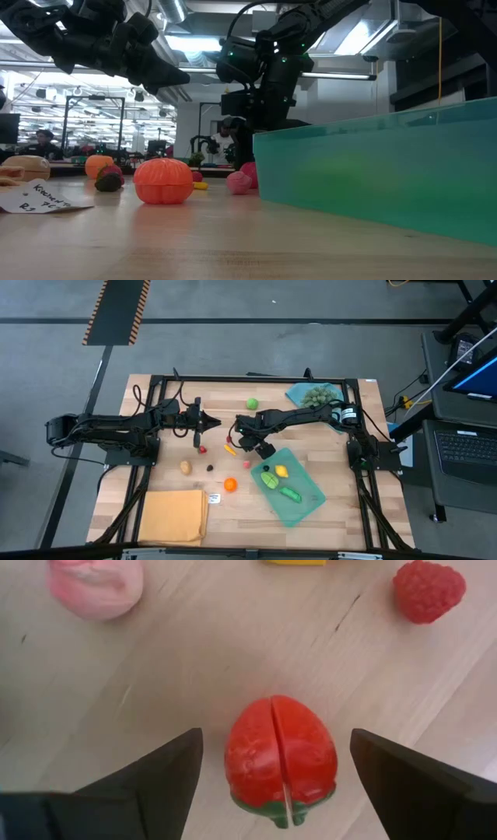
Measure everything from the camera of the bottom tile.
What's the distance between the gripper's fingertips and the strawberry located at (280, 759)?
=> 25 millimetres.
